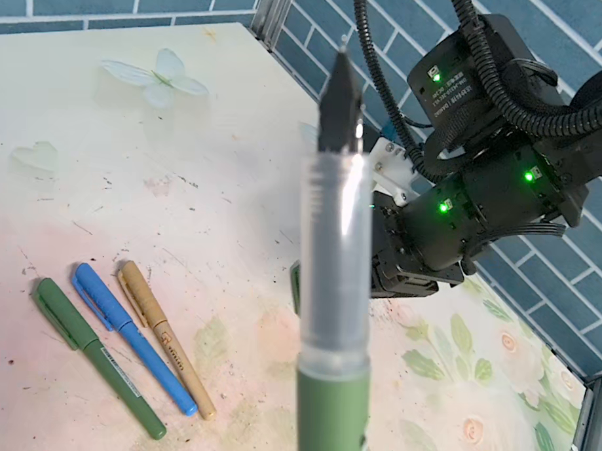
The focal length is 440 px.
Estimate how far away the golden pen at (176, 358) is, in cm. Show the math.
True size ≈ 13.3 cm
Edges: (123, 265), (210, 419)
Size in pixels = √((210 − 123)² + (419 − 265)²) = 177 px
Distance = focal length × true size / size in pixels = 440 × 13.3 / 177 = 33.1 cm
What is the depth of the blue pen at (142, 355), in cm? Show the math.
True size ≈ 13.5 cm
Edges: (75, 269), (190, 415)
Size in pixels = √((190 − 75)² + (415 − 269)²) = 186 px
Distance = focal length × true size / size in pixels = 440 × 13.5 / 186 = 31.9 cm
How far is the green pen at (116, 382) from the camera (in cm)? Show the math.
True size ≈ 13.5 cm
Edges: (38, 283), (159, 438)
Size in pixels = √((159 − 38)² + (438 − 283)²) = 197 px
Distance = focal length × true size / size in pixels = 440 × 13.5 / 197 = 30.2 cm
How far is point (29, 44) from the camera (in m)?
0.444
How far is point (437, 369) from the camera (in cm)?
46.7
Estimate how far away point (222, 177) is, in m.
0.469
